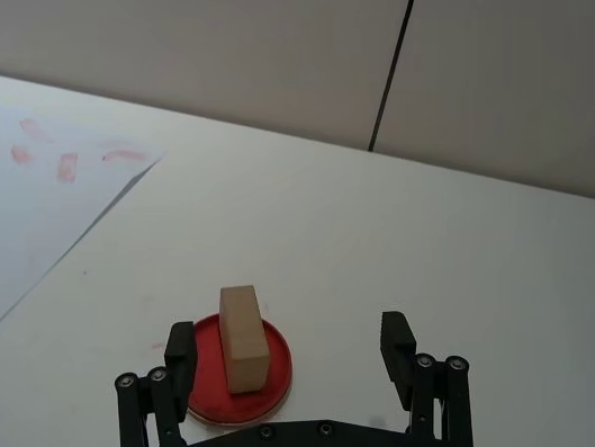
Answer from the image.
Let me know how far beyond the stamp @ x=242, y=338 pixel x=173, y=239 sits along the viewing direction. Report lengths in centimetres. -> 11.1 cm
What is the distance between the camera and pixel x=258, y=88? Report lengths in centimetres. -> 40.9 cm
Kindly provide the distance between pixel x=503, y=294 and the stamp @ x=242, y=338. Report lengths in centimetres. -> 20.4 cm
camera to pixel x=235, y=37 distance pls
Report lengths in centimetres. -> 38.3 cm
